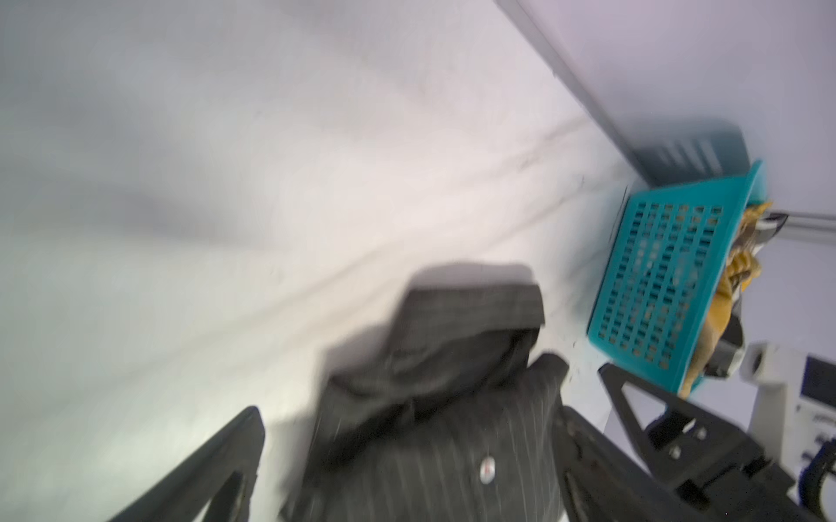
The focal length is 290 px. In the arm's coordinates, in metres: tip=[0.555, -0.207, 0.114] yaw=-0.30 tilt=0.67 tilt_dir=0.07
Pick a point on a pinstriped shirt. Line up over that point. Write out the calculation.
Pinstriped shirt: at (431, 444)
Where the gripper would land: (315, 326)
Gap right in the picture ≈ 0.056 m
Gap up in the picture ≈ -0.079 m
Picture right, in the arm's axes = (cos(yaw), sin(yaw)) = (cos(-0.30), sin(-0.30)) = (0.955, -0.296)
Picture up, in the arm's axes = (-sin(yaw), cos(yaw)) = (0.296, 0.955)
Move = gap right × picture right + gap up × picture up = 0.056 × (0.955, -0.296) + (-0.079) × (0.296, 0.955) = (0.030, -0.092) m
Target = tip + move = (0.555, -0.207) + (0.030, -0.092) = (0.585, -0.299) m
Distance to move = √(0.030² + (-0.092)²) = 0.097 m
Lined up before the move (within 0.02 m)? 0.097 ≥ 0.02, so no
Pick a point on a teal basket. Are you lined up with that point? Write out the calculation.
Teal basket: at (680, 223)
Where the gripper would land: (315, 326)
Gap right in the picture ≈ 0.380 m
Gap up in the picture ≈ 0.030 m
Picture right, in the arm's axes = (cos(yaw), sin(yaw)) = (cos(-0.30), sin(-0.30)) = (0.955, -0.296)
Picture up, in the arm's axes = (-sin(yaw), cos(yaw)) = (0.296, 0.955)
Move = gap right × picture right + gap up × picture up = 0.380 × (0.955, -0.296) + 0.030 × (0.296, 0.955) = (0.372, -0.084) m
Target = tip + move = (0.555, -0.207) + (0.372, -0.084) = (0.927, -0.291) m
Distance to move = √(0.372² + (-0.084)²) = 0.381 m
Lined up (within 0.02 m)? 0.381 ≥ 0.02, so no
